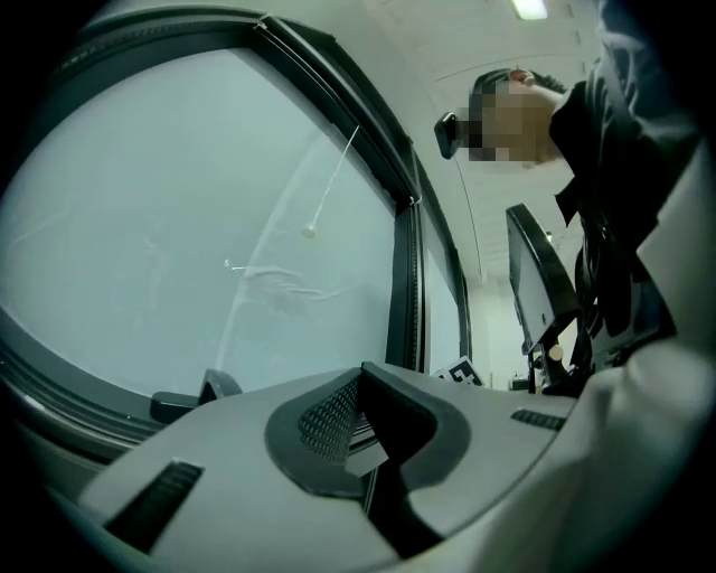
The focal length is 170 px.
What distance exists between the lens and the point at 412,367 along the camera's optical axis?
0.40m

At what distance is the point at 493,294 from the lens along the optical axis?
183.7cm

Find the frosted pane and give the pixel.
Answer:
(201, 223)

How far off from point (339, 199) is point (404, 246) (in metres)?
0.28

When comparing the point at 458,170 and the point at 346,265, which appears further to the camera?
the point at 458,170

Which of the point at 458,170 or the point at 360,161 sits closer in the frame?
the point at 360,161

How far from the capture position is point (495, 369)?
5.002 feet

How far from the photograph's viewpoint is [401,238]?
580 mm

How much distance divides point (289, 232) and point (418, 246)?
0.43 m

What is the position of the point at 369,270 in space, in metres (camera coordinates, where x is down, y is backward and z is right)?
(-0.042, -0.443, 0.028)

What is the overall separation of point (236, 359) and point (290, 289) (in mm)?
130

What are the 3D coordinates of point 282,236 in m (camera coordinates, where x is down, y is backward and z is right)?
(-0.082, -0.260, -0.127)

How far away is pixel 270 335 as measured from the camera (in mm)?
223

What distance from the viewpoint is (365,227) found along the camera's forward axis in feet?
1.50

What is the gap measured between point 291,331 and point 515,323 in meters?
2.42

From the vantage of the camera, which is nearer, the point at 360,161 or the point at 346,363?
the point at 346,363

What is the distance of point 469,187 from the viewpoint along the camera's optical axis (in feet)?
3.53

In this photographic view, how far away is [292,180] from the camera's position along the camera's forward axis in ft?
0.93
